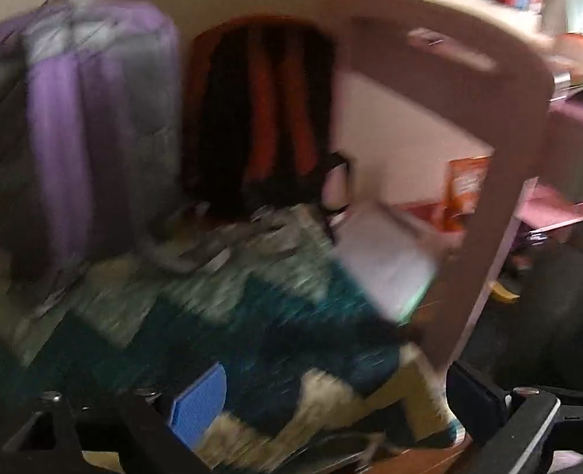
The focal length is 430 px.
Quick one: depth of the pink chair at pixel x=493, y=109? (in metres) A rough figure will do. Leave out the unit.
0.48
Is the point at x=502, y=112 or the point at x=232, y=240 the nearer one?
point at x=502, y=112
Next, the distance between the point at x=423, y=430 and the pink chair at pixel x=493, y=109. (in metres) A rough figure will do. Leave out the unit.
0.51
